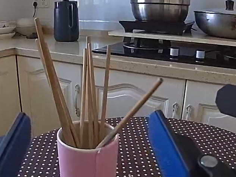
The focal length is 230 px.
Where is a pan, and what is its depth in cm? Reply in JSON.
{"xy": [230, 22], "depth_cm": 70.5}
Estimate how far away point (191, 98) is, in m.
0.689
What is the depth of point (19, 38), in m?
1.453
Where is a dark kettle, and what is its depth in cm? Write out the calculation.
Pixel: (66, 20)
Opposite edges: (53, 20), (78, 20)
Span in pixels = 78 - 53 = 25 px
Physical span: about 14.2 cm
Distance from the camera = focal length * physical span / span in pixels = 230 * 14.2 / 25 = 130.6 cm
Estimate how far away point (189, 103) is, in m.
0.695
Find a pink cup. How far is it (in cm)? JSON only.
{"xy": [88, 175], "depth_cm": 26.1}
